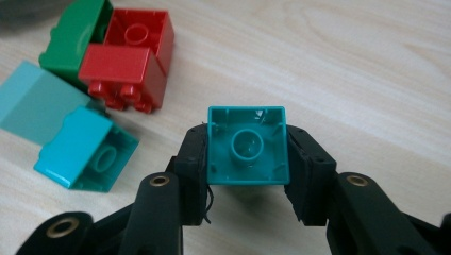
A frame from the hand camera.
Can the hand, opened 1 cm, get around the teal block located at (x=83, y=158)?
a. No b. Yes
a.
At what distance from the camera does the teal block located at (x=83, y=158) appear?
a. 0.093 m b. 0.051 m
a.
